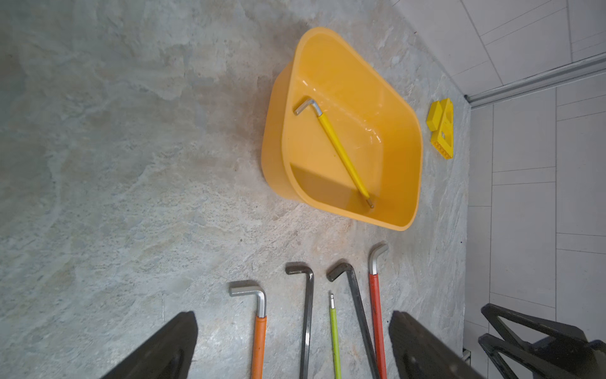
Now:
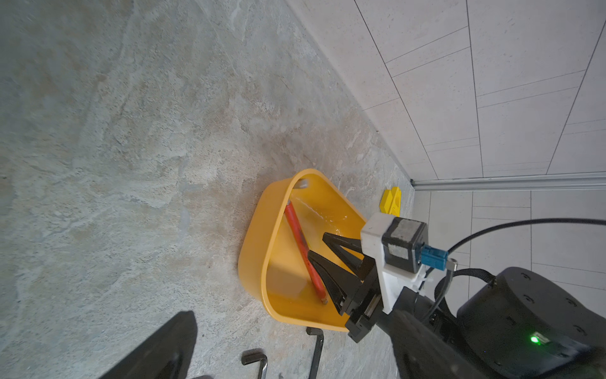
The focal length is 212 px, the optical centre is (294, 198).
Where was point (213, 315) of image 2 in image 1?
[248, 221]
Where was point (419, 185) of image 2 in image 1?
[477, 100]
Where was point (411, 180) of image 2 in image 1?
[465, 95]
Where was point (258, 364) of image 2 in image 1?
[303, 276]
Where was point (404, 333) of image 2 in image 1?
on the gripper
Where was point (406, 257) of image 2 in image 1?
moved
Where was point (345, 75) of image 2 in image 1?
out of view
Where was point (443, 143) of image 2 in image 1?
[509, 23]
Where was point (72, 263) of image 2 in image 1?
[95, 151]
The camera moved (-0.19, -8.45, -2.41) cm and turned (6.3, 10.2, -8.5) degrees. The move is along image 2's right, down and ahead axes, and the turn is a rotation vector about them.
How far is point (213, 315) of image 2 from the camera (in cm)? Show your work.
Match in image 1: (248, 221)
Lens distortion: small, but non-square pixels can throw off triangulation
Depth ≈ 23.3 cm
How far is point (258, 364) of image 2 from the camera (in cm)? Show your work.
Match in image 1: (303, 276)
Lens distortion: small, but non-square pixels can throw off triangulation
Depth ≈ 27.8 cm
